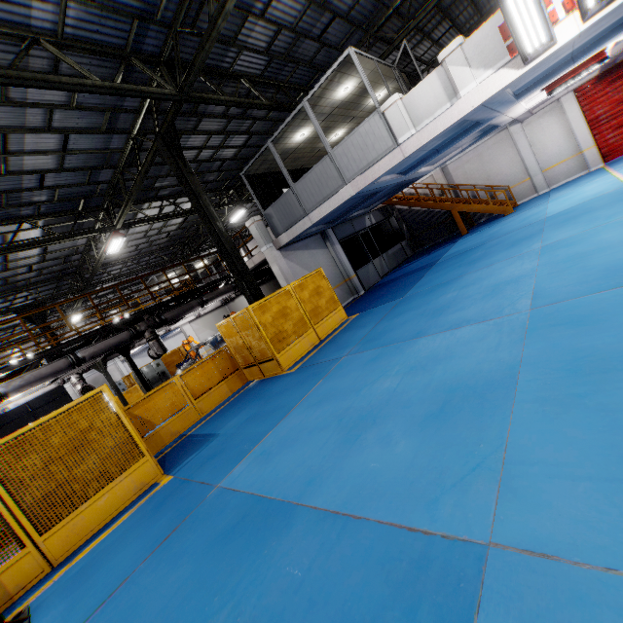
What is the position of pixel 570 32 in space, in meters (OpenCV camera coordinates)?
(5.25, -5.64, 6.30)

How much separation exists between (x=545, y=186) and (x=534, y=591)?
20.1 meters

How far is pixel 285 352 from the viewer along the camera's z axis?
970 cm

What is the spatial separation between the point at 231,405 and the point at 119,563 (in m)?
4.78

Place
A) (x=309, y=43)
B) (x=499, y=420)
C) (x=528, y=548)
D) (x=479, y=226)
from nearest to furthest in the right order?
(x=528, y=548)
(x=499, y=420)
(x=309, y=43)
(x=479, y=226)

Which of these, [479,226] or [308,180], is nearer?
[308,180]

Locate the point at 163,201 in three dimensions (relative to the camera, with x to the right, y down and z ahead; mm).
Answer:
(-7435, -5534, 15602)

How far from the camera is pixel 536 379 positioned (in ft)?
11.1

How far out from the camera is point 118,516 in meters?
5.74

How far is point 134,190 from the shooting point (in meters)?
11.5

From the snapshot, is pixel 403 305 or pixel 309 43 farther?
pixel 309 43

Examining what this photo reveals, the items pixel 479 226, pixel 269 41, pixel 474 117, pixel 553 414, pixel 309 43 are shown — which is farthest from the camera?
pixel 479 226

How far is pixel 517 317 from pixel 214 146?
13824 millimetres

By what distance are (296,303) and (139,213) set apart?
11081 millimetres

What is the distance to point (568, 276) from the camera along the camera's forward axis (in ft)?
17.7

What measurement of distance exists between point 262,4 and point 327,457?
1122 centimetres

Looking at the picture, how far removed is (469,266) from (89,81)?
10.9 m

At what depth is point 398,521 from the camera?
2631mm

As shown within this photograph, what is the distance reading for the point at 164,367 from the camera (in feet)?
68.0

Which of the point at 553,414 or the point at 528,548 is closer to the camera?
the point at 528,548

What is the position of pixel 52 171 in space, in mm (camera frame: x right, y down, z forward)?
(-8406, -4526, 10094)

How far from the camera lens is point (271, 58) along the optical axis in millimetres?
10516

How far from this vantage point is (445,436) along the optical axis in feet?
10.8
